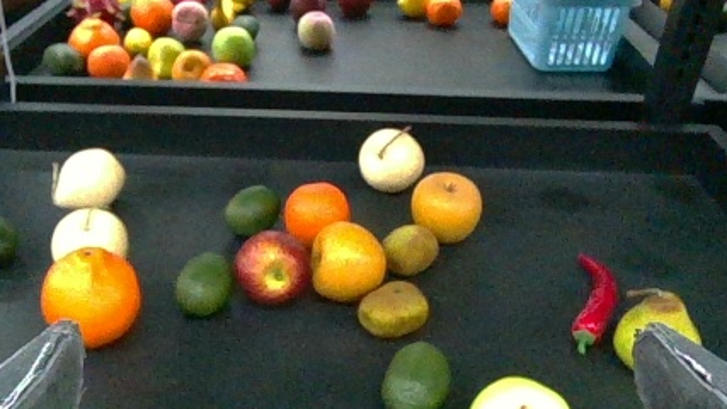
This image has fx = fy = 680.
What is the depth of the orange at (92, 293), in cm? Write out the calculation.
Real span ≈ 9.7 cm
Endpoints: (50, 267), (133, 320)
Span in the image = sqrt((133 - 50)^2 + (320 - 267)^2) = 98 px
Depth = focal length * real span / span in the image = 680 * 9.7 / 98 = 67.3 cm
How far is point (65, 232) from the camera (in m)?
0.753
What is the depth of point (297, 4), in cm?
173.9
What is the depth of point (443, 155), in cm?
101.5
